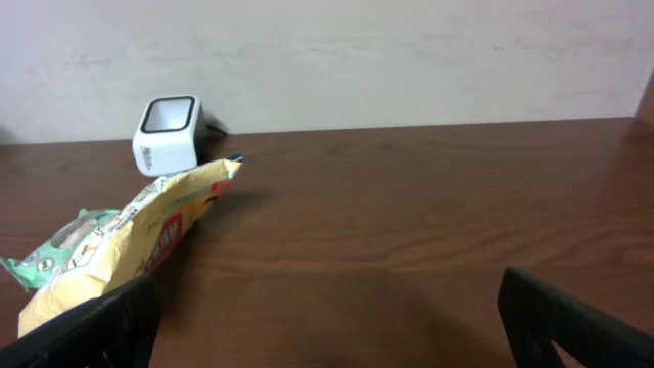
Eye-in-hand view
**How far off are the gripper fingertips from the yellowish packet?**
approx. 8.2 in

